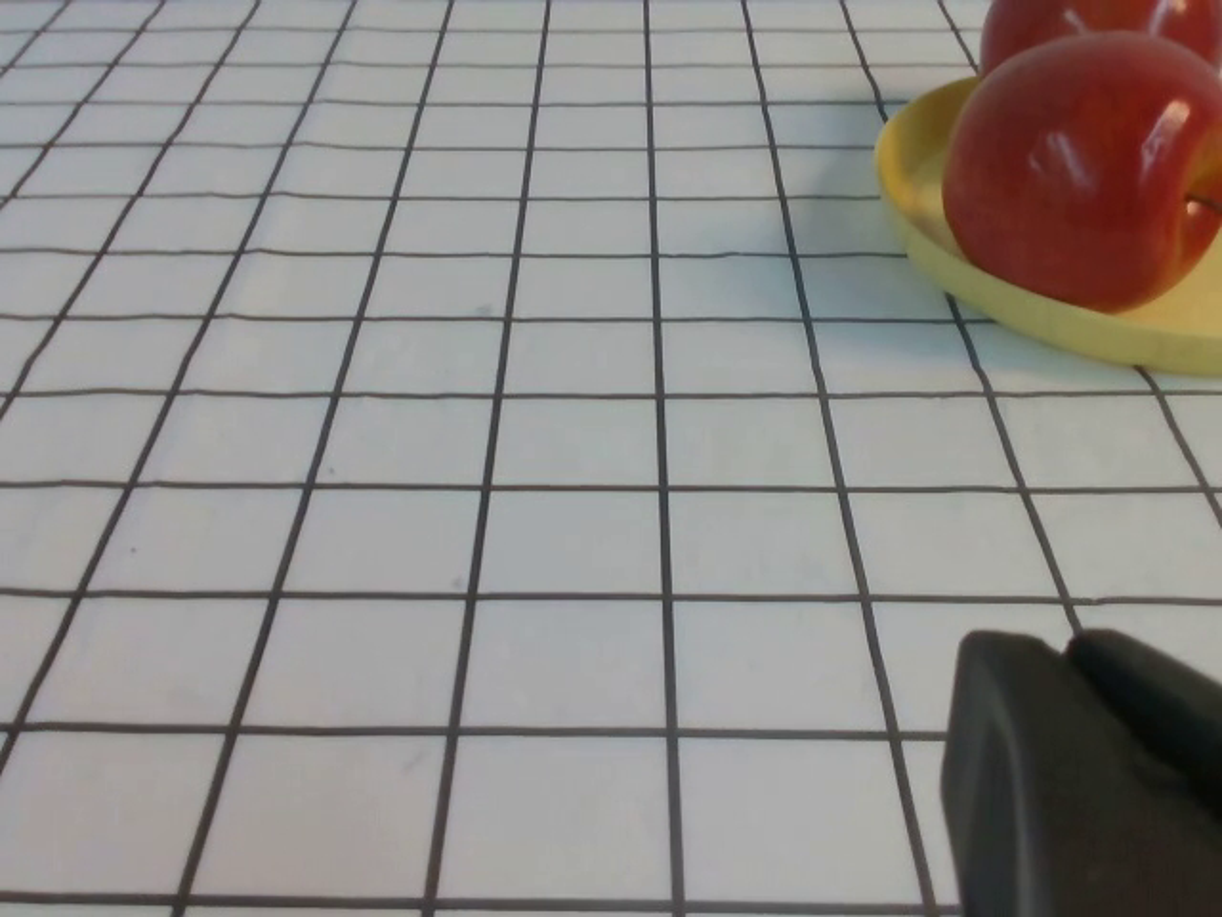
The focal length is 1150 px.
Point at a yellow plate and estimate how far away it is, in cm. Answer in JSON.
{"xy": [1173, 333], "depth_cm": 33.0}
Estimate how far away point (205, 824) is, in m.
0.243
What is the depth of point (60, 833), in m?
0.242
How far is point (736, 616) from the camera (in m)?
0.281
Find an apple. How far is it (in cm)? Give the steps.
Pixel: (1083, 153)
Edges: (1081, 37), (1081, 304)
Span in the image = 304 - 37 = 267 px
Physical span: about 7.6 cm
Depth = focal length * physical span / span in the image = 1150 * 7.6 / 267 = 32.7 cm
